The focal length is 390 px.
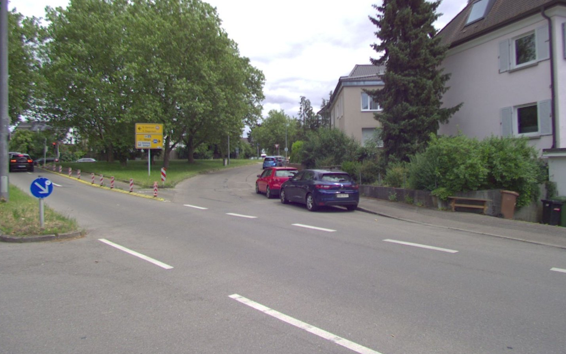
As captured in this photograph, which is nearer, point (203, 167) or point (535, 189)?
point (535, 189)

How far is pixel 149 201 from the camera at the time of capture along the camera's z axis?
54.9 feet

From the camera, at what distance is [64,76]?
39681mm

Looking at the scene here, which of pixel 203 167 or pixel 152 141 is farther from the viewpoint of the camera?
pixel 203 167

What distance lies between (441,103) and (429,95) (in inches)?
85.5

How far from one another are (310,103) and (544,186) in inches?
1395

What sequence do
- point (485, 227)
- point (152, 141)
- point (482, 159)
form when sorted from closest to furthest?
1. point (485, 227)
2. point (482, 159)
3. point (152, 141)

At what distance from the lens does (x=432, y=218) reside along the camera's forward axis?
1176 cm

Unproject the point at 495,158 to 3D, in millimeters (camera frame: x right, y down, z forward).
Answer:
(7100, -599, 13074)

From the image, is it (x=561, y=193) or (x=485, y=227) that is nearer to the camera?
(x=485, y=227)

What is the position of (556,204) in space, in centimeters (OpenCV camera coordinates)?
(903, 87, 1297)

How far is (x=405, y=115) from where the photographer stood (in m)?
17.4

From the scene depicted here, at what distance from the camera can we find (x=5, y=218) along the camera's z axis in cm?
867

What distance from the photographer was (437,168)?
13.3 m

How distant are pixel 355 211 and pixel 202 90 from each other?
1041 inches

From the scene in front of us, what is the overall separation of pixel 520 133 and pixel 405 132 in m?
4.55

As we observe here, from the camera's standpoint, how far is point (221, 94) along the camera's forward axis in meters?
36.8

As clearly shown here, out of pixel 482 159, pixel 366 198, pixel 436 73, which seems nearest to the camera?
pixel 482 159

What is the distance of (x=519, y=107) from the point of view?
1605 cm

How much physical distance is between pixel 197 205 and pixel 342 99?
63.4 ft

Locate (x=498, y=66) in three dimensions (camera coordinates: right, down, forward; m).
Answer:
(9.27, -4.65, 16.69)

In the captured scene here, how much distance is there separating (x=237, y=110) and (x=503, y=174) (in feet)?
103

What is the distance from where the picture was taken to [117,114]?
34.7 meters
